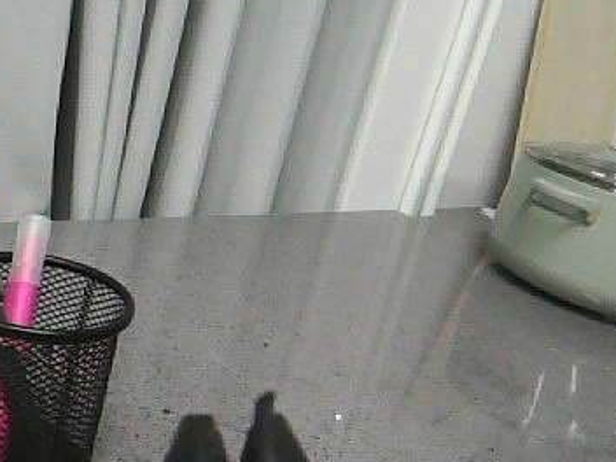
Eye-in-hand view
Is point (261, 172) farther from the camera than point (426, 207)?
no
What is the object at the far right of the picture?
A pale green lidded pot
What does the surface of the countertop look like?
It is grey, finely speckled and shiny enough to show reflections.
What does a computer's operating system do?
It manages the computer's hardware and lets other programs run on it.
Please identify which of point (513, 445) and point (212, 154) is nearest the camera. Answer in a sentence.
In the depth comparison of point (513, 445) and point (212, 154), the closer one is point (513, 445).
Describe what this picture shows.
A speckled grey countertop holds a black mesh holder with a pink item in it and a pale green pot, with light curtains behind and blurry dark gripper tips at the bottom edge.
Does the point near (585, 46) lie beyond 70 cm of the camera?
yes
